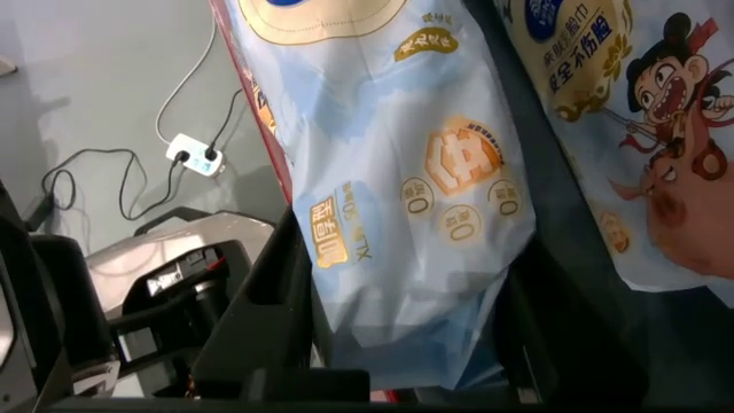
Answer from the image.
how far is the spot at pixel 212,162 from the spot at pixel 98,263 in real life
42.0 cm
Distance of the spot at pixel 122,221 from the lens?
118.2 cm
How far into the scene is the spot at pixel 98,263, counting from the camera?
90.4 cm
Tell me which of the spot at pixel 660,279 and the spot at pixel 140,94 is more distant from the lens.
the spot at pixel 140,94
Where along the depth axis is the spot at pixel 138,92, counting from the camera?
126.1 cm
Work out how far the spot at pixel 104,48 is from the camera's viewpoint.
131.5 cm
